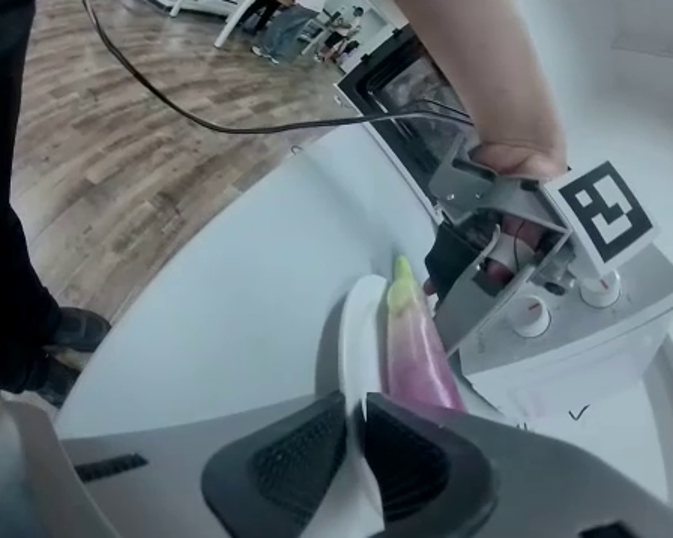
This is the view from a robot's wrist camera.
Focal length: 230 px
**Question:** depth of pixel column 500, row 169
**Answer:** Approximately 14.2 cm

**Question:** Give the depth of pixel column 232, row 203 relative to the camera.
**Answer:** Approximately 12.4 cm

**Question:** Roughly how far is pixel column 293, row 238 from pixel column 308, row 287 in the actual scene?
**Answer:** Approximately 3.5 cm

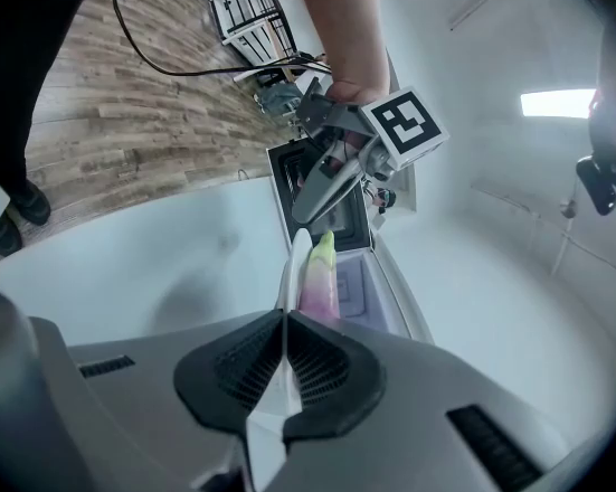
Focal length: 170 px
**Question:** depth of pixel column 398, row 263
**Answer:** Approximately 192.5 cm

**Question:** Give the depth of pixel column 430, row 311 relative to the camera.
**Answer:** Approximately 125.3 cm

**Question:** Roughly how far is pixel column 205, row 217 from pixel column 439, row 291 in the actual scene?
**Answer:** Approximately 187.0 cm

